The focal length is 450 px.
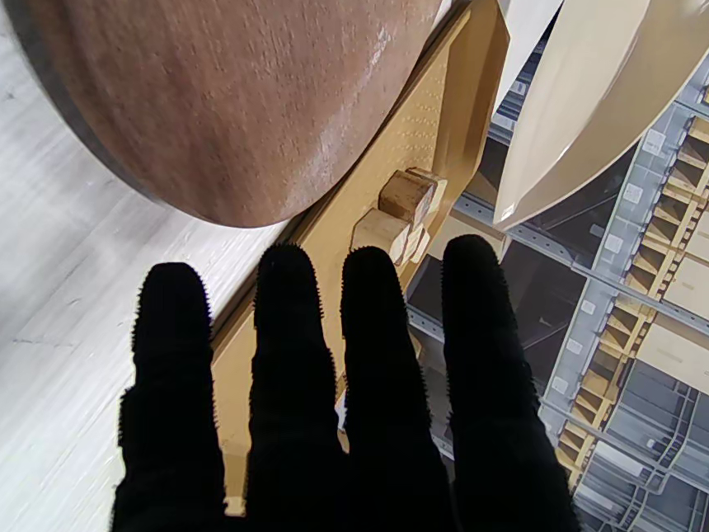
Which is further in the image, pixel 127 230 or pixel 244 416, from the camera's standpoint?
pixel 244 416

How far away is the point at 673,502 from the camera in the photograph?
0.517 meters

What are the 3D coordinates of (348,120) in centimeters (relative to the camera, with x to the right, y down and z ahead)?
(-0.3, -6.5, 20.1)

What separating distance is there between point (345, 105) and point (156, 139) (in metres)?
0.102

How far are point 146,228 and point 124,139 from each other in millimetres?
43

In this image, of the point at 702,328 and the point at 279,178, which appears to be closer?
the point at 279,178

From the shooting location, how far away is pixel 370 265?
122 mm

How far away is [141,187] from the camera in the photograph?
0.436 feet

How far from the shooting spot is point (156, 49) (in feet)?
0.330

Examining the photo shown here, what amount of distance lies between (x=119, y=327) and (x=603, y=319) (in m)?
0.585

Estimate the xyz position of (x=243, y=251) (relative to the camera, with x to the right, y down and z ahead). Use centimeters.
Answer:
(-4.9, -0.6, 19.4)

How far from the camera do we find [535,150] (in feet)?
1.137

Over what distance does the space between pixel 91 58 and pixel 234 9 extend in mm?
44

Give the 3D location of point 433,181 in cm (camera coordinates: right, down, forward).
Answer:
(5.5, -6.0, 32.7)

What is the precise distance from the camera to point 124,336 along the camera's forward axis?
0.153m

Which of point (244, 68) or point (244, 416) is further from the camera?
point (244, 416)

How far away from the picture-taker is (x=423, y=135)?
1.142 ft

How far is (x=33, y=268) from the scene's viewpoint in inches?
4.41

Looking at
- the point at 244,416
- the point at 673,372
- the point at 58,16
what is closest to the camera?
the point at 58,16

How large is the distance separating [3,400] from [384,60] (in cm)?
19.5

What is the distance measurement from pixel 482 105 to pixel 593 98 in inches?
3.28

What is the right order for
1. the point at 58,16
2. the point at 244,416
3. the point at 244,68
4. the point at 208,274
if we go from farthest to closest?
the point at 244,416 → the point at 208,274 → the point at 244,68 → the point at 58,16

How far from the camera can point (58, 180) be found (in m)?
0.109
